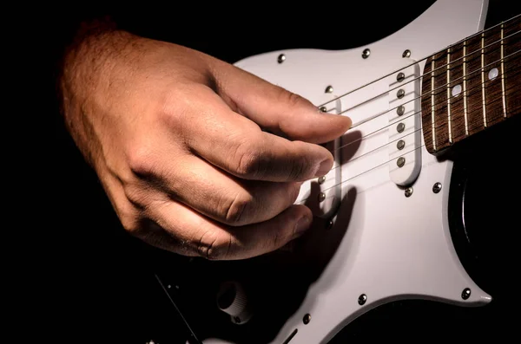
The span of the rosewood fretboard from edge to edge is 6.0 centimetres.
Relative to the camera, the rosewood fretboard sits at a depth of 42.3 centimetres.
